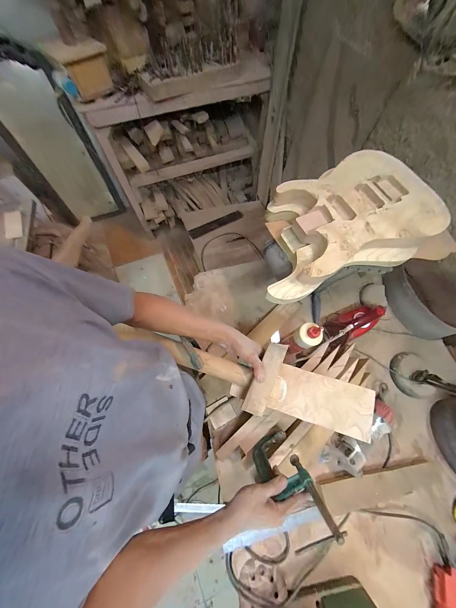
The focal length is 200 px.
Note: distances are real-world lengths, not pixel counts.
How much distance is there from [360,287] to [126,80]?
1.322 metres

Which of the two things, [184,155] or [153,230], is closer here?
[184,155]

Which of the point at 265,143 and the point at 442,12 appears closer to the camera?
the point at 442,12

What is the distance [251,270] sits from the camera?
819 millimetres

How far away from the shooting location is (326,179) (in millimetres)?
543

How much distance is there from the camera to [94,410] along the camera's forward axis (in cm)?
21.8

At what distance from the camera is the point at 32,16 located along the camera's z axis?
2.526ft

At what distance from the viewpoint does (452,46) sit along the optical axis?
530mm

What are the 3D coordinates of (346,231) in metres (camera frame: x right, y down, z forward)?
(0.272, -0.167, 0.471)

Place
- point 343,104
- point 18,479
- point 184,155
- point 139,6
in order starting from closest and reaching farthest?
point 18,479
point 139,6
point 343,104
point 184,155

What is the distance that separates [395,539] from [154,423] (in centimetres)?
72.7

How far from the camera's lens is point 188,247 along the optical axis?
1.637 meters

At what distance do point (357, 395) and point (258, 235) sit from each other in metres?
1.153

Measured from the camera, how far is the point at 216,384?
65.7cm

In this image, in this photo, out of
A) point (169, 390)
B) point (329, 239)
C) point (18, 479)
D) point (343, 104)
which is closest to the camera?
point (18, 479)

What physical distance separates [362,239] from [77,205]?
2036 millimetres

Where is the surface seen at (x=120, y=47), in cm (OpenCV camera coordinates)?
(-43.5, -103.3, 82.5)

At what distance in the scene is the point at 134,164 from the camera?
1.106 meters

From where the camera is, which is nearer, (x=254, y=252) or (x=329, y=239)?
(x=329, y=239)

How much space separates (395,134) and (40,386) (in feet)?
3.884

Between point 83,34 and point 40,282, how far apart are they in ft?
3.853

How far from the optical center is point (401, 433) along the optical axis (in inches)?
25.15

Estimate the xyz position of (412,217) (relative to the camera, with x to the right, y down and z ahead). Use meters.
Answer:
(0.436, -0.205, 0.483)
